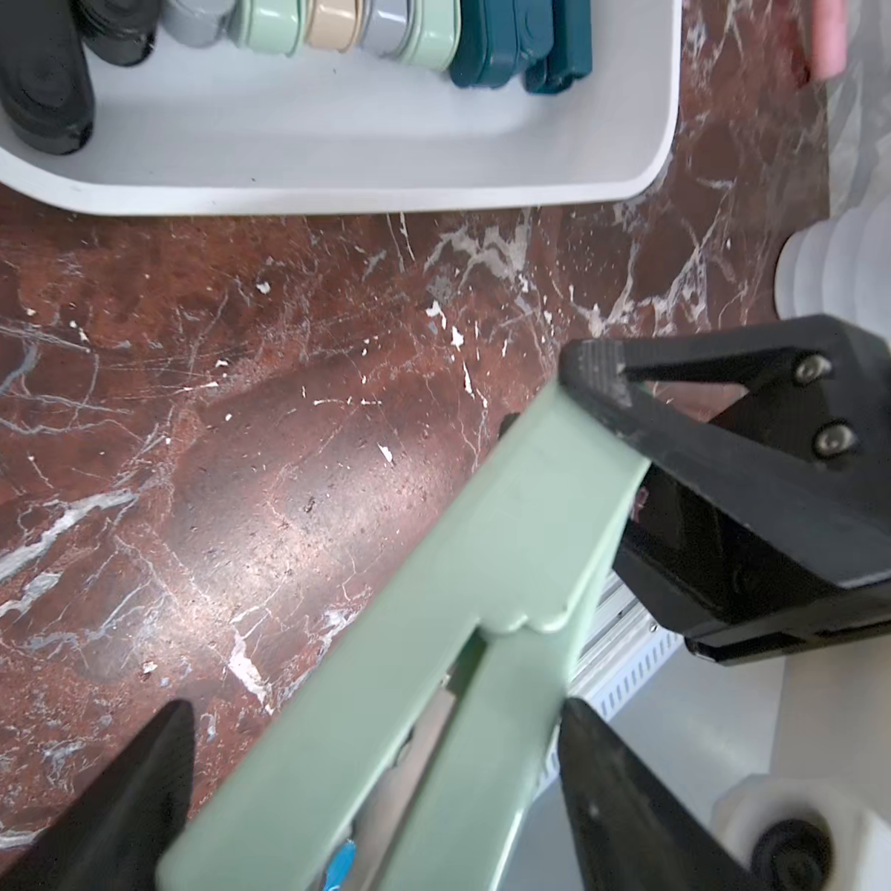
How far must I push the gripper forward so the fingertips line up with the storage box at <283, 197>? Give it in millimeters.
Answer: 136 millimeters
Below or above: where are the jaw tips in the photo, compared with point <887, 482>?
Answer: below
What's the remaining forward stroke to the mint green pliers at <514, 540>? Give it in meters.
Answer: 0.020 meters
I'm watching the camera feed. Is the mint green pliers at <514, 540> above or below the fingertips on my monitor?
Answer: above
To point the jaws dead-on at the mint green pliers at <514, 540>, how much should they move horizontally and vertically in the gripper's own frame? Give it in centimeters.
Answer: 2.8 centimeters to the right / 2.6 centimeters up
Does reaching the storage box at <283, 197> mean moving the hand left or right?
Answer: left
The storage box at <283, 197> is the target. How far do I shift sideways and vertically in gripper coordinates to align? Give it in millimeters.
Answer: 33 millimeters to the left / 81 millimeters up
